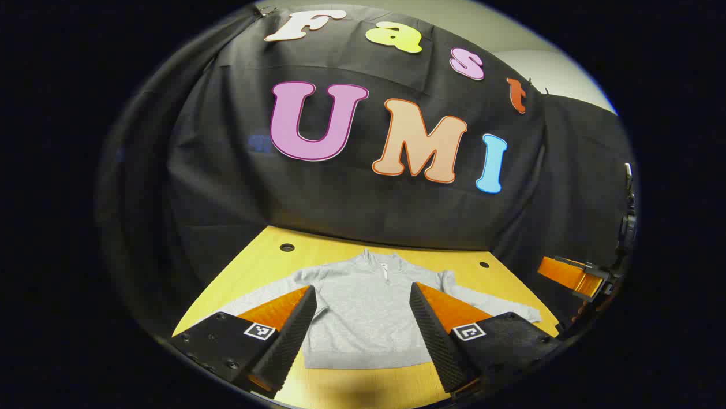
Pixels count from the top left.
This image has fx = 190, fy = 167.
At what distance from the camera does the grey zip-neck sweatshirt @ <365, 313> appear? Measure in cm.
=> I'd say 39.0 centimetres.
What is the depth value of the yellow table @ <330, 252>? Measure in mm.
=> Close to 650 millimetres.
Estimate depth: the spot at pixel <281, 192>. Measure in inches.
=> It's 25.0 inches away.
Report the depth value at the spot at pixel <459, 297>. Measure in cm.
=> That's 42.7 centimetres.
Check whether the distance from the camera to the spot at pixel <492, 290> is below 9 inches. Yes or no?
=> No
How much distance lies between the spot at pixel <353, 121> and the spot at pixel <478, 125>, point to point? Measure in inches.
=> roughly 19.3 inches
